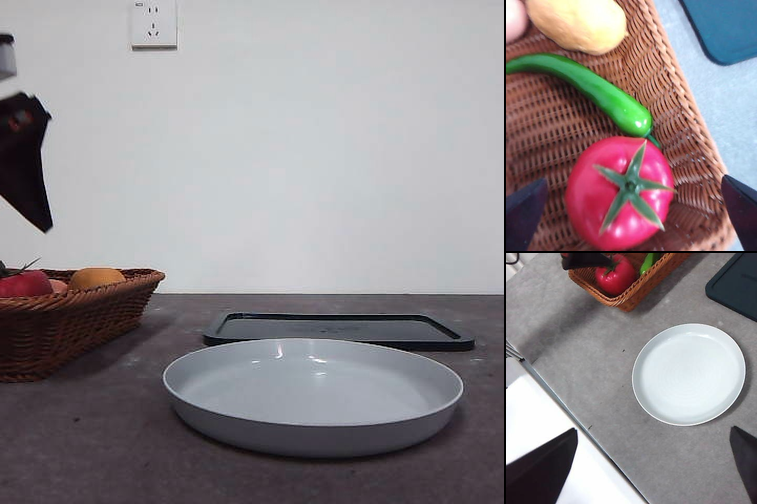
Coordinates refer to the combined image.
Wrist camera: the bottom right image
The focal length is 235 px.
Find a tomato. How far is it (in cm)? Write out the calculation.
Position in the image: (616, 276)
Endpoints: (599, 287), (631, 263)
Apparent span = √((631 - 599)² + (287 - 263)²) = 40 px
Actual span ≈ 8.3 cm
Distance = focal length × actual span / apparent span = 235 × 8.3 / 40 = 48.8 cm
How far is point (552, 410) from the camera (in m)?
0.452
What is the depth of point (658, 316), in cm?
47.4
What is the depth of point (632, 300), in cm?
47.3
